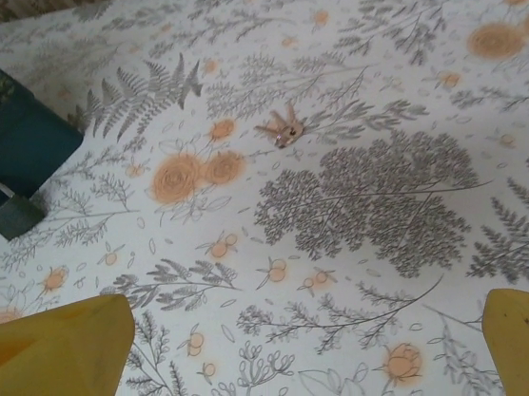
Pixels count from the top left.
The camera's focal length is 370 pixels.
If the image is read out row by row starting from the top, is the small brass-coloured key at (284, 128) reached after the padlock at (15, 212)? No
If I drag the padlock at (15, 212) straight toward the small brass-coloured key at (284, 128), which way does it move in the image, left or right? Right
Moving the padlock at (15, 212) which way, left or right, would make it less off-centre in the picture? Right
